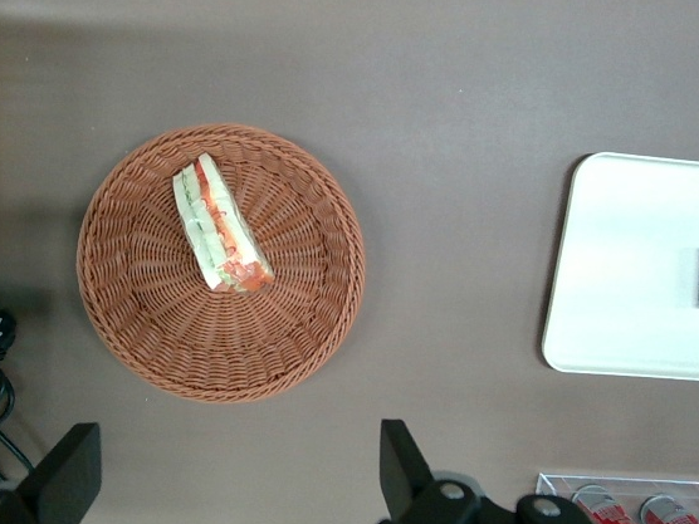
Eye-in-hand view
**Distance of the basket located at x=141, y=339 from the lens in centimetres? Answer in JSON.**
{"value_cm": 52.5}

**Check whether the width of the basket located at x=141, y=339 is under 50 centimeters. Answer in JSON.**
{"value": true}

**If I'm looking through this camera, how far away is the sandwich located at x=220, y=228 in centimetres? Answer in JSON.**
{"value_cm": 44.2}

